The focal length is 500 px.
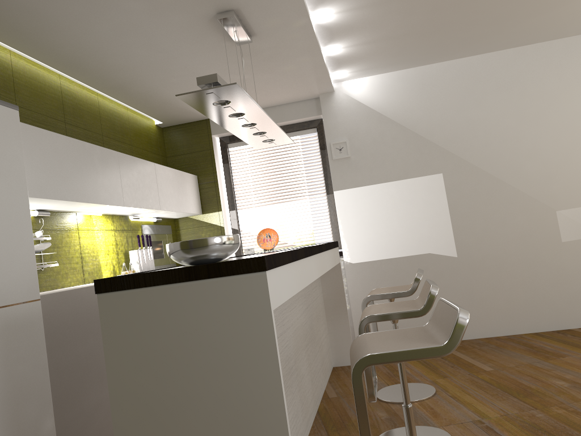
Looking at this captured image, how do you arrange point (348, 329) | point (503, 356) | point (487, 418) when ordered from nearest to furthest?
1. point (487, 418)
2. point (503, 356)
3. point (348, 329)

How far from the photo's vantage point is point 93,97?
4.31 metres

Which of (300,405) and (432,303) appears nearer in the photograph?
(432,303)

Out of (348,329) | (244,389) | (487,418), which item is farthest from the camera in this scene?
(348,329)

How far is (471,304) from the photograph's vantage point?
492cm

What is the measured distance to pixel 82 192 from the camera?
3341 mm

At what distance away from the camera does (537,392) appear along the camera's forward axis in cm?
323

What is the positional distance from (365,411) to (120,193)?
8.98 ft

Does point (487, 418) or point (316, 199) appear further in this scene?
point (316, 199)

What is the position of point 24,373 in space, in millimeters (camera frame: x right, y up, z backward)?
(-1272, -741, -2403)

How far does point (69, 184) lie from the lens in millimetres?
3211

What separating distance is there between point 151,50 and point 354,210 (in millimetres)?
2527

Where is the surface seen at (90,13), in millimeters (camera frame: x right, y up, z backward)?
(-1172, 1198, -2948)

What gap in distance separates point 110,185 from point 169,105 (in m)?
1.47

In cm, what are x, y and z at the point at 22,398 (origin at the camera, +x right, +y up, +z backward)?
(-126, -85, -237)

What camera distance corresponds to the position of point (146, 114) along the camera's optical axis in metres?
5.23

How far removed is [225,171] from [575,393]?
393 cm

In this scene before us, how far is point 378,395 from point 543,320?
2.19 m

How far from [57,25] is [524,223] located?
427 centimetres

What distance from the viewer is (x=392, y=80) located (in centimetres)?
511

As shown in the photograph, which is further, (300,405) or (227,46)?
(227,46)

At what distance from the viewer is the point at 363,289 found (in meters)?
5.11

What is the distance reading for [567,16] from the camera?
430 centimetres
